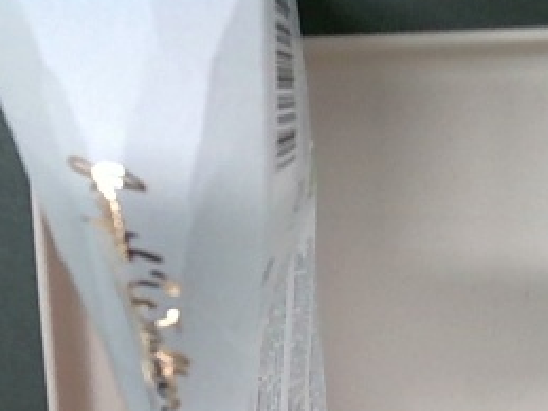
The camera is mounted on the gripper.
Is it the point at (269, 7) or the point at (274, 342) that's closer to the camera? The point at (269, 7)
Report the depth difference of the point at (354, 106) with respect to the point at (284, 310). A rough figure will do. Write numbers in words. Seven centimetres
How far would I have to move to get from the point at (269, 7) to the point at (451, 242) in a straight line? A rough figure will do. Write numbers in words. Thirteen centimetres
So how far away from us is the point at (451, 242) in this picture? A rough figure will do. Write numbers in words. Twenty-three centimetres
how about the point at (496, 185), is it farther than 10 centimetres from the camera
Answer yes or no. Yes
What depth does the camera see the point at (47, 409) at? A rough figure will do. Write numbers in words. Twenty-three centimetres
